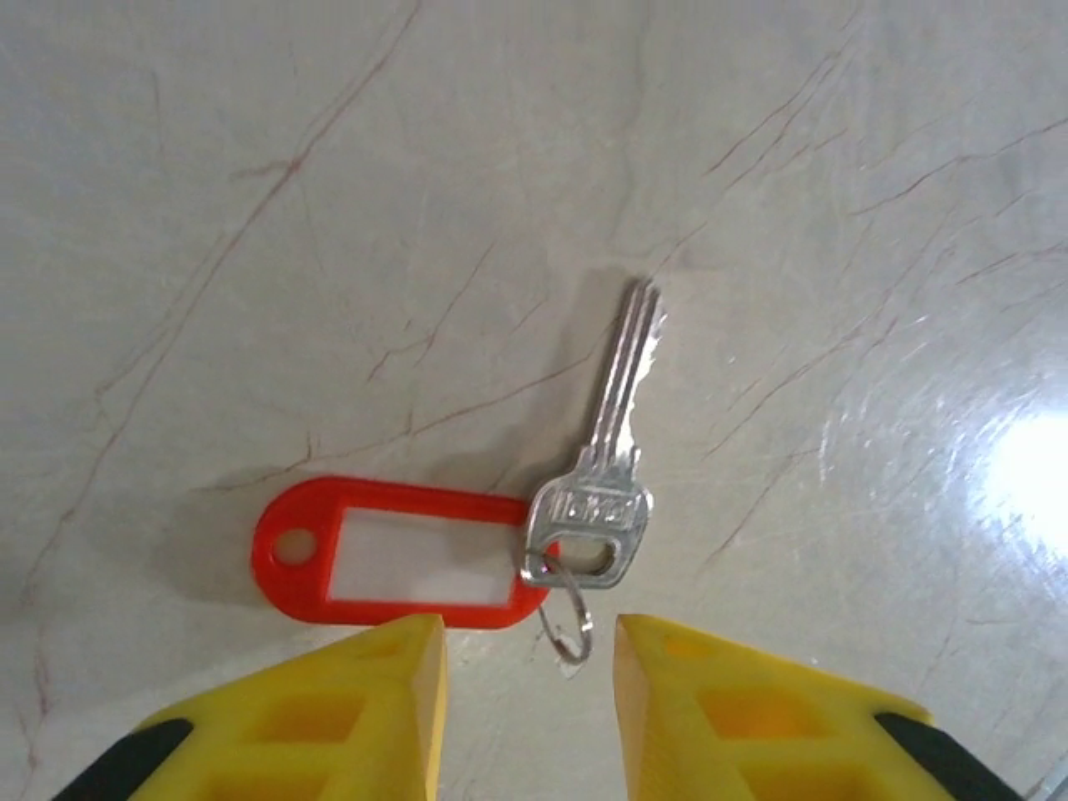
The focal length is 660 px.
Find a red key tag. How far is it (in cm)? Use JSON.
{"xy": [357, 551], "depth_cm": 9.9}
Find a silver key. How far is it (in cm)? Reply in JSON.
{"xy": [594, 504], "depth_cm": 11.1}
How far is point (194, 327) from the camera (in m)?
0.084
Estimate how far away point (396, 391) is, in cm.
9.6
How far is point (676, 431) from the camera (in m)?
0.115
